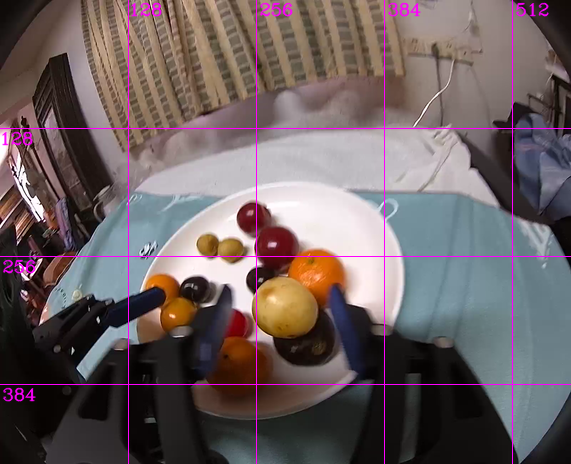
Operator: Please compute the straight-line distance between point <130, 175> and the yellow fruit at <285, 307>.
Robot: 120.3 cm
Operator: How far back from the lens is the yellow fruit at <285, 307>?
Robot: 11.2 cm
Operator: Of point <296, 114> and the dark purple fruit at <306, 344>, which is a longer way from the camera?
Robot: Point <296, 114>
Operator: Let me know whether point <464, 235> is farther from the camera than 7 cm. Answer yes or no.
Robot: Yes
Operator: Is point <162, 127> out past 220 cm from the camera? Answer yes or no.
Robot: No
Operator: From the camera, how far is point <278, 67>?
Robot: 68.1 cm
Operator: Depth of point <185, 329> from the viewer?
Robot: 7.5 cm
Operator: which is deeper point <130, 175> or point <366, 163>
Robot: Point <130, 175>
